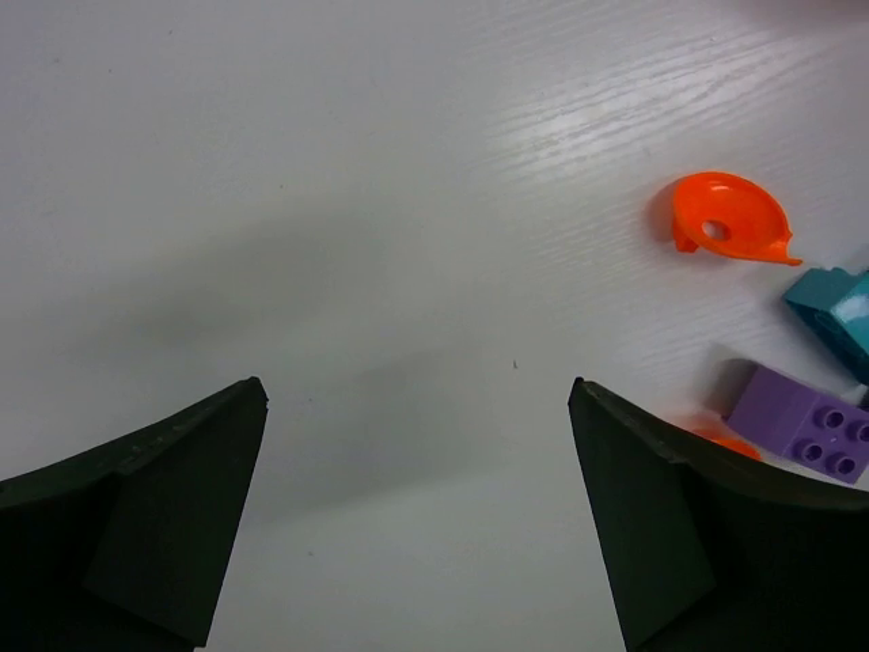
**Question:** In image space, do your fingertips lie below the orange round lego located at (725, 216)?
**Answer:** Yes.

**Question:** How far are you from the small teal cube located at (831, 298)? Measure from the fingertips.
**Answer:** Around 7.4 inches.

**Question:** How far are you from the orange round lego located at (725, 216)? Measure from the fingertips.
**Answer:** Around 6.5 inches.

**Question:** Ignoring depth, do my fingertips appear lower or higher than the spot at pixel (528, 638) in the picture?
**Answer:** Higher.

